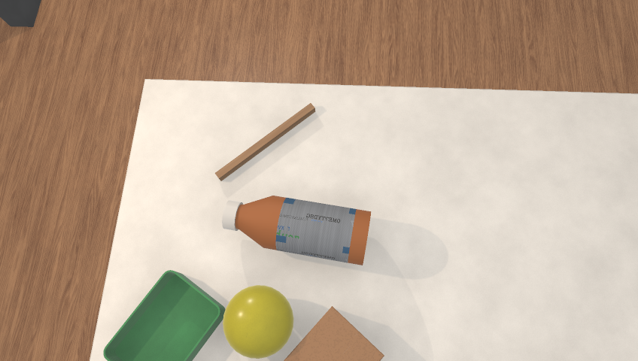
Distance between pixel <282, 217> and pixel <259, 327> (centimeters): 10.3
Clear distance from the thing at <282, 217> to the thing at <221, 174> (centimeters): 3.8
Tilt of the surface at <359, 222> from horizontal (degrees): 19
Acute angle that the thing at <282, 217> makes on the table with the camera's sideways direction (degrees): 10
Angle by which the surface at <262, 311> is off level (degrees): 21
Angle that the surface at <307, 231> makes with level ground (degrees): 17
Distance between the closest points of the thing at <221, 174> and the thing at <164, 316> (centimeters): 10.8
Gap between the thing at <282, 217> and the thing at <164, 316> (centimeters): 6.3
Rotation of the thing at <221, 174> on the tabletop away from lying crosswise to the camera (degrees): 38
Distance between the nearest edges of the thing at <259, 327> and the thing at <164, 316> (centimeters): 0.9
